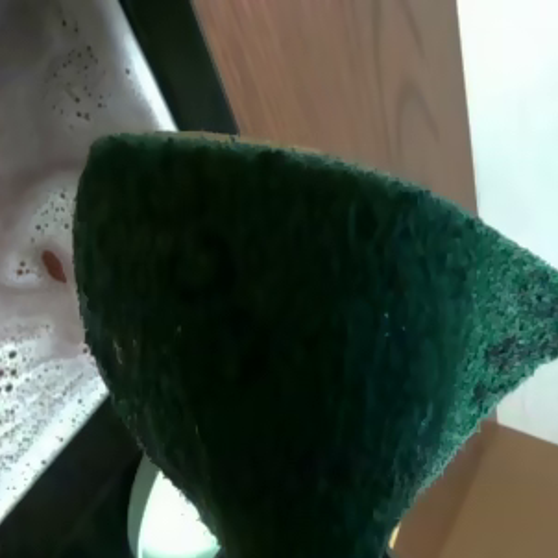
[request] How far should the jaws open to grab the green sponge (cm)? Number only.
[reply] 6.1
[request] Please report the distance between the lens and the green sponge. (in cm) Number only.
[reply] 6.7
